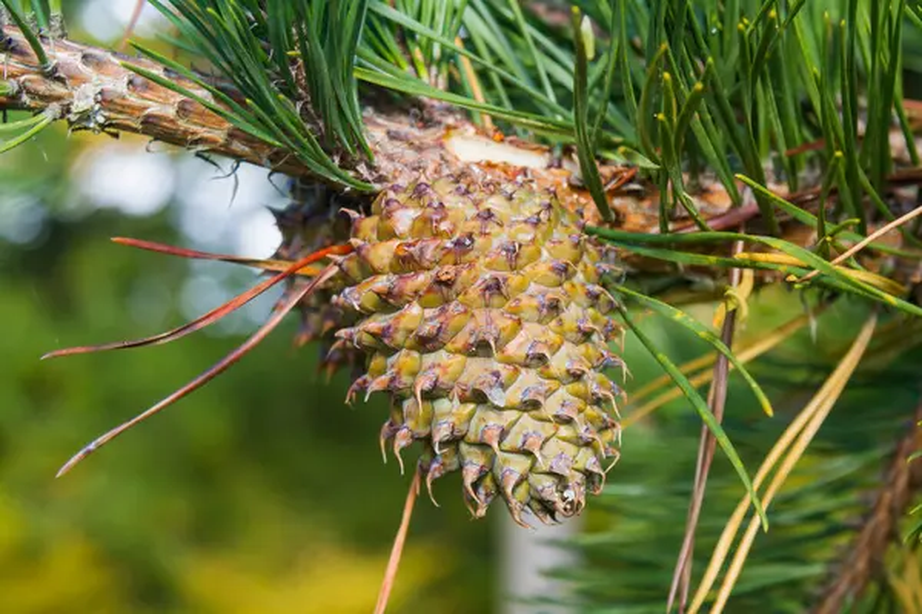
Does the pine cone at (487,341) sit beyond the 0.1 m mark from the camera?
Yes

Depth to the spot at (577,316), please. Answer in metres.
0.260

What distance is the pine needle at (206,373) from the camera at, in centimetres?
25.8

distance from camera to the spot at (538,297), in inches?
10.1

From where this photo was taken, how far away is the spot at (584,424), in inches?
10.1

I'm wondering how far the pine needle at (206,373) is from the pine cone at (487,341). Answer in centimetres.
5.4

